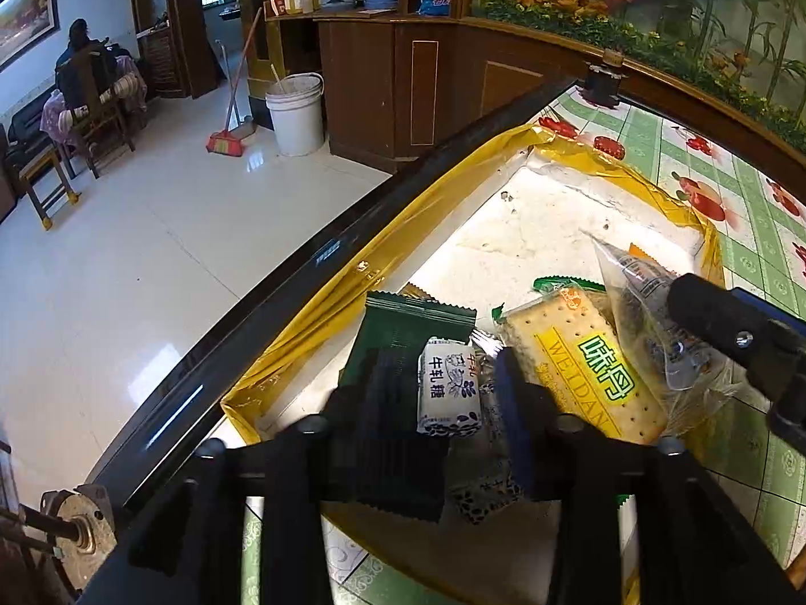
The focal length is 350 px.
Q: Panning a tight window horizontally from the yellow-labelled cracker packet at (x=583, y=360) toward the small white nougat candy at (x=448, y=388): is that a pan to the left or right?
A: left
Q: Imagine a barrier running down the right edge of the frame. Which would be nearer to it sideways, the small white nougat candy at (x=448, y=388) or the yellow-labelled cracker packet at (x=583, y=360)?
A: the yellow-labelled cracker packet
